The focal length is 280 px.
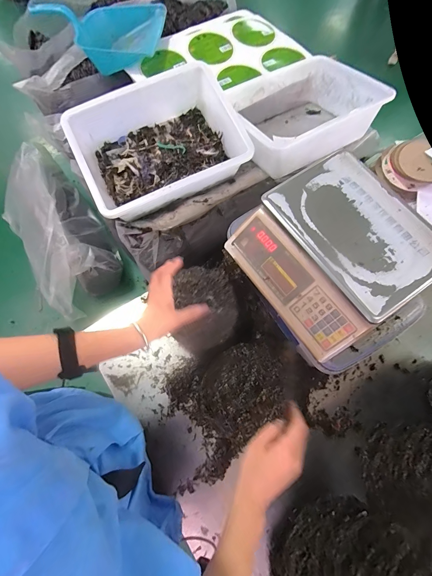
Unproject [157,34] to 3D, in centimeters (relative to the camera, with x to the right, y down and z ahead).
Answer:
(-16.5, -71.7, 80.6)

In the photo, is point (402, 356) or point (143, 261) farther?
point (402, 356)

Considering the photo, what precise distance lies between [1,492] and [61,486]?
0.044 meters

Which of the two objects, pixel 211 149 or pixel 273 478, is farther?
pixel 211 149

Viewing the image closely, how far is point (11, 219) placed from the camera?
1.437 metres

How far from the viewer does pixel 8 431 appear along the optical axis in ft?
0.707

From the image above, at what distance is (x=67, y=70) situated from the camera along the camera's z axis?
819mm

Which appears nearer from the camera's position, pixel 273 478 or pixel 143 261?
pixel 273 478

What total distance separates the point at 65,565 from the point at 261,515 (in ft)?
0.897

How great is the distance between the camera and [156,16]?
80.3 cm

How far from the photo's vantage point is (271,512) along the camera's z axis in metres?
0.646

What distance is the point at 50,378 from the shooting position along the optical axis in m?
0.383

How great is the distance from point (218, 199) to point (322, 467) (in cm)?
68.3

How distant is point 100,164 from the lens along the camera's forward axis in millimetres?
692

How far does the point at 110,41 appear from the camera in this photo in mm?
849

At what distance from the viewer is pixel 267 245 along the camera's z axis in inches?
23.04

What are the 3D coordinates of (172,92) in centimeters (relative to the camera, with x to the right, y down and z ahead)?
(-10.1, -45.6, 66.4)

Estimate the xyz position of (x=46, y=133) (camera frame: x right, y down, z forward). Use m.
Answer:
(-0.442, -0.405, 0.744)

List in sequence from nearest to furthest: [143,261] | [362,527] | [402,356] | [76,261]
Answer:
[362,527] → [143,261] → [402,356] → [76,261]

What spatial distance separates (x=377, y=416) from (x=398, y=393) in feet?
0.284

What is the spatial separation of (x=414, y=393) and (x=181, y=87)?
0.937 m

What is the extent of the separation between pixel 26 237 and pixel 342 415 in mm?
1590

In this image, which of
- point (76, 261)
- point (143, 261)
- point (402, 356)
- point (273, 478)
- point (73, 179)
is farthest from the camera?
point (73, 179)
